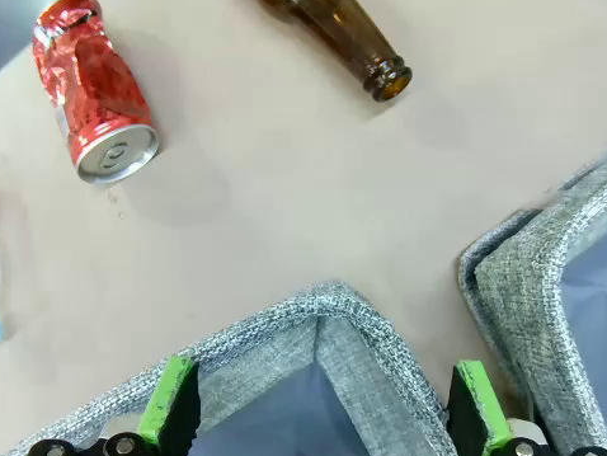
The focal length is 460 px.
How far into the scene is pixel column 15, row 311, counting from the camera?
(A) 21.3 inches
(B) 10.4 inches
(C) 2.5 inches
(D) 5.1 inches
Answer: (B) 10.4 inches
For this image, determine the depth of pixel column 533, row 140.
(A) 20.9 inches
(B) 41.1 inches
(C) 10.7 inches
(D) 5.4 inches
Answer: (C) 10.7 inches
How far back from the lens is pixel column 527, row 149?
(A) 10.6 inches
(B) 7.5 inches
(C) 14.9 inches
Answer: (A) 10.6 inches
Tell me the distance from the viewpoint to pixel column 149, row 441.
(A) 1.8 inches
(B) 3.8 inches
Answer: (B) 3.8 inches
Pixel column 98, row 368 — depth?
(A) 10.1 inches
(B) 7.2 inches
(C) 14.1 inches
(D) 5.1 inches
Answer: (A) 10.1 inches
